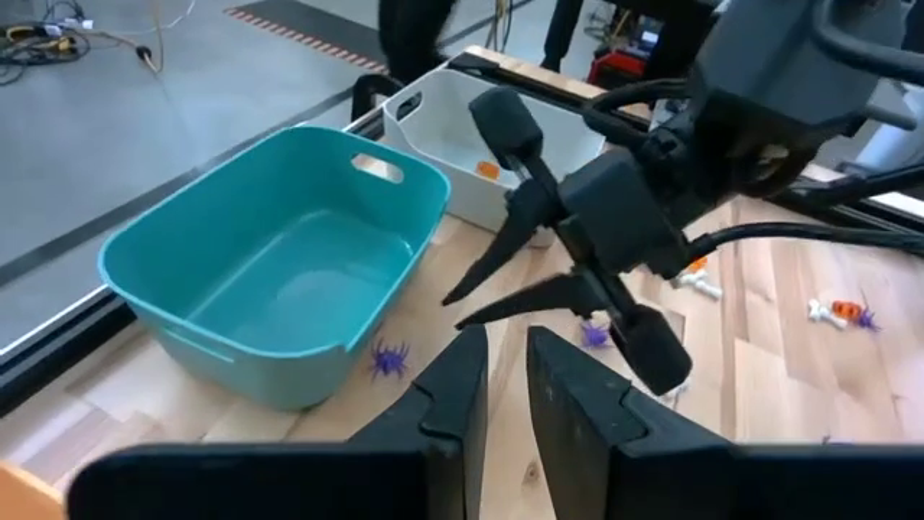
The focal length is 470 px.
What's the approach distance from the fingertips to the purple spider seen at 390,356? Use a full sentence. Moving straight along its axis, the tool tip reaches the level of the purple spider seen at 390,356 after 18.8 cm.
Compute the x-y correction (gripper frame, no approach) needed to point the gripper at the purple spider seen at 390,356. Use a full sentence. In the end effector's frame, pointing the fingers straight at the purple spider seen at 390,356 calls for a shift of 6.3 cm left and 11.6 cm down.
